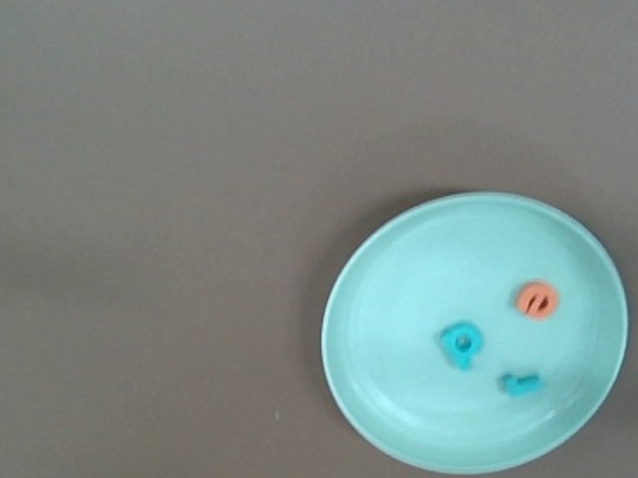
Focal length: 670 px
<question>More than 0.13 m wide: is that true of the blue plate?</question>
<answer>Yes</answer>
<question>Estimate the camera's range to the blue plate.</question>
<answer>0.430 m</answer>
